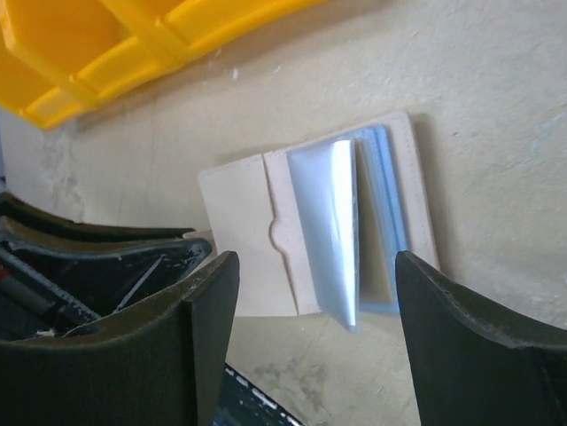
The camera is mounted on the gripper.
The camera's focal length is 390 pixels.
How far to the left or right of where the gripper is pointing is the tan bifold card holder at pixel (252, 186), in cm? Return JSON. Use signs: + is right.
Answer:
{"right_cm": -4.3}
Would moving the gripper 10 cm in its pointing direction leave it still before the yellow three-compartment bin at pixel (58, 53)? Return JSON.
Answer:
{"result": true}
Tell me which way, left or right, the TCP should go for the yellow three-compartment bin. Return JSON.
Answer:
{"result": "left"}
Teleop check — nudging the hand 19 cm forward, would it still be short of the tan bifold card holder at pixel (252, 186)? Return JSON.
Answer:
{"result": false}
